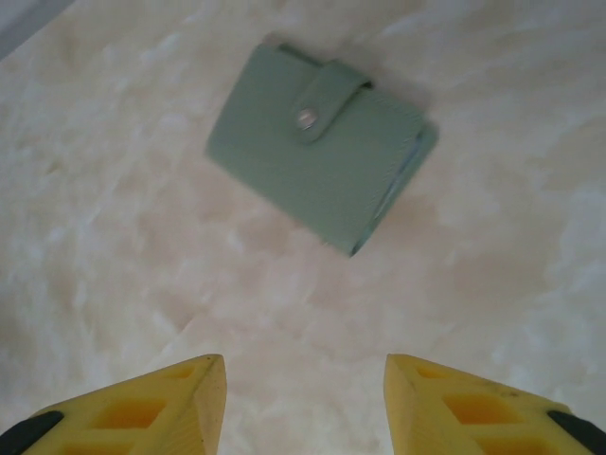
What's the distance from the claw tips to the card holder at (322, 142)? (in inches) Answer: Around 4.9in to the card holder at (322, 142).
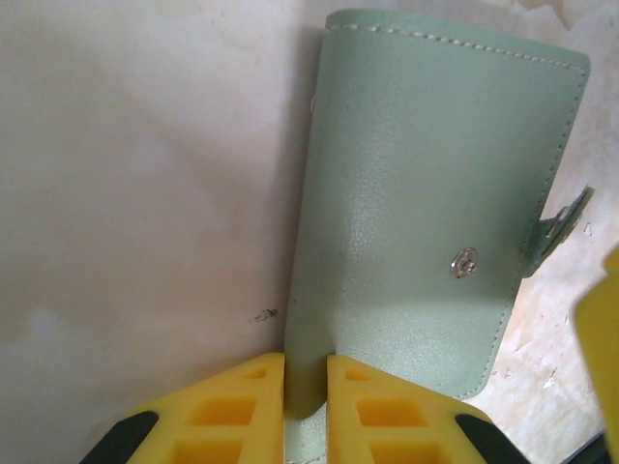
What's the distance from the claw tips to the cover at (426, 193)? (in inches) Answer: Around 2.0in to the cover at (426, 193).
